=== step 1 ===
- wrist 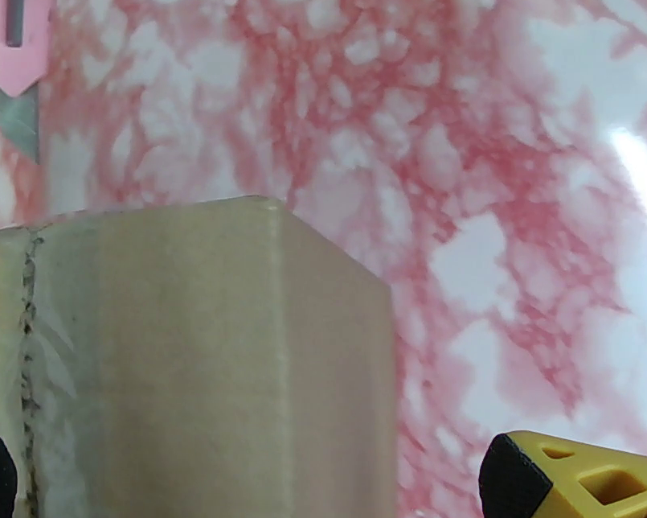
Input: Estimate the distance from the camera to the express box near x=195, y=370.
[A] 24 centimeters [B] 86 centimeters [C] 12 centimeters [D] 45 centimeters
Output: C
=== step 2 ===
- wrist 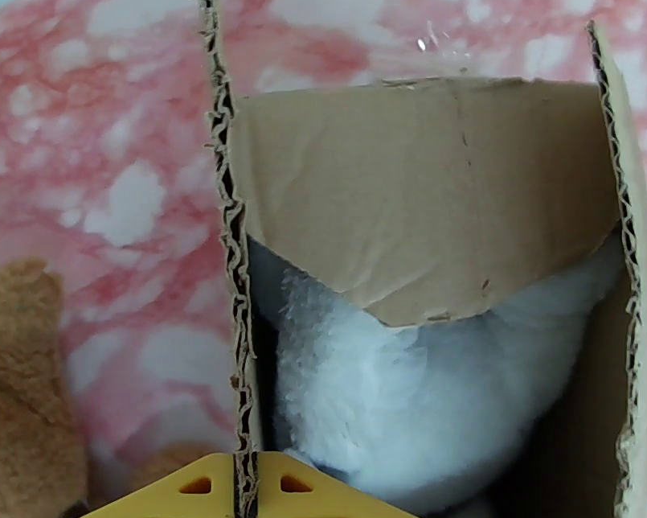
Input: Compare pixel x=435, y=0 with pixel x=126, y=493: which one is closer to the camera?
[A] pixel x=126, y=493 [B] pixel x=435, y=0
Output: A
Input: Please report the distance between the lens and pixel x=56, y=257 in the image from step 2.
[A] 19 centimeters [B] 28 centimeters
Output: B
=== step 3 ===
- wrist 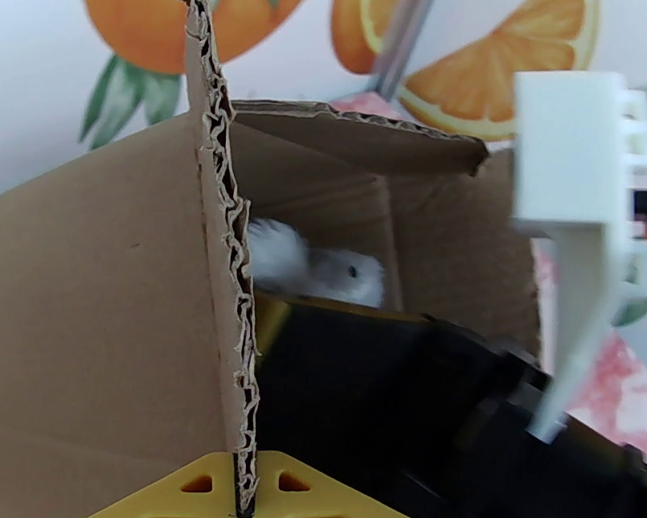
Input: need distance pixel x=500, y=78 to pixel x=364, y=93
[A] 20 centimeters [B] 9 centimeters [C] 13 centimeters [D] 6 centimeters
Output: A
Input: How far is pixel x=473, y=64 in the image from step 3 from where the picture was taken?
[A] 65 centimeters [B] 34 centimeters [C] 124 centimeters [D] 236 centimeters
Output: A
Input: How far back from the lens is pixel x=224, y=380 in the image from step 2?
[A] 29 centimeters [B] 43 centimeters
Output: A
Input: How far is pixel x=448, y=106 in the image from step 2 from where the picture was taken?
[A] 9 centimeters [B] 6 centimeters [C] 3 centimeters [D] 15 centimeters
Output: D
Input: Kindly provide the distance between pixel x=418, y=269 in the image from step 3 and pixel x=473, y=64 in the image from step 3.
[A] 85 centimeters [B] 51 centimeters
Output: B
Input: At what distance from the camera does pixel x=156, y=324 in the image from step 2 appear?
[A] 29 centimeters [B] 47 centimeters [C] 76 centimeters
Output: A
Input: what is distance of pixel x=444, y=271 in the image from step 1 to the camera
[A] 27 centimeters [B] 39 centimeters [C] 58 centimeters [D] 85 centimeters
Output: A
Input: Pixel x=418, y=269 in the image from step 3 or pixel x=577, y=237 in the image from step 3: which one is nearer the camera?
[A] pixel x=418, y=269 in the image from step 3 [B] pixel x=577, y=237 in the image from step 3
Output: B
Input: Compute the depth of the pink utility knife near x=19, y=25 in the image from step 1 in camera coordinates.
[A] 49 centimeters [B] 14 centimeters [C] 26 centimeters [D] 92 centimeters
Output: B
